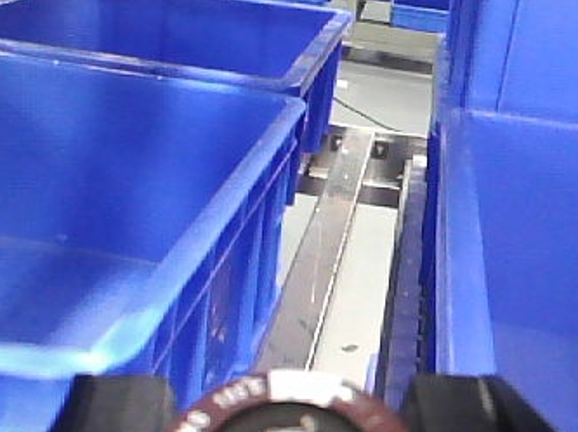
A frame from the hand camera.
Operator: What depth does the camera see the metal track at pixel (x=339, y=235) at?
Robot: About 786 mm.
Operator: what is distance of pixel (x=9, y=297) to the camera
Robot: Close to 633 mm.
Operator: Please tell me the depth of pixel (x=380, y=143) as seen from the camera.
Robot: Somewhere near 1155 mm.
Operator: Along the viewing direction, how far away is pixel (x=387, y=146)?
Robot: The camera is 1155 mm from pixel (x=387, y=146).
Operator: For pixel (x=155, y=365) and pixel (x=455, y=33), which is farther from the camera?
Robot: Looks like pixel (x=455, y=33).
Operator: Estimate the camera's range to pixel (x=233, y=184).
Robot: Roughly 455 mm from the viewpoint.
